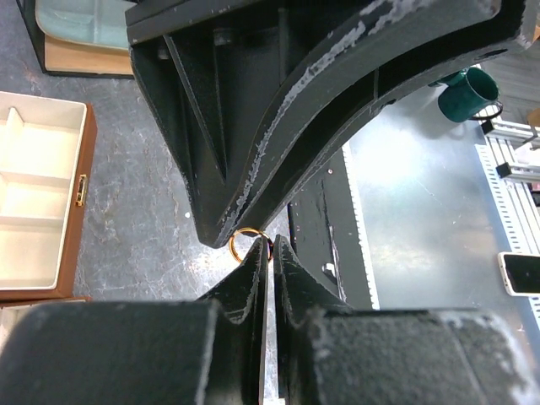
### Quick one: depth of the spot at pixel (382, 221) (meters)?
approximately 0.569 meters

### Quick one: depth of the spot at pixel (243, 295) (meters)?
approximately 0.085 meters

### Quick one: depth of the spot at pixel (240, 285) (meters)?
approximately 0.092 meters

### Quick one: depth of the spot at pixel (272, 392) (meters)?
approximately 0.411 meters

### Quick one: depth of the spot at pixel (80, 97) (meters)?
approximately 0.468 meters

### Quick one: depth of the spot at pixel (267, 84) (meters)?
approximately 0.091 meters

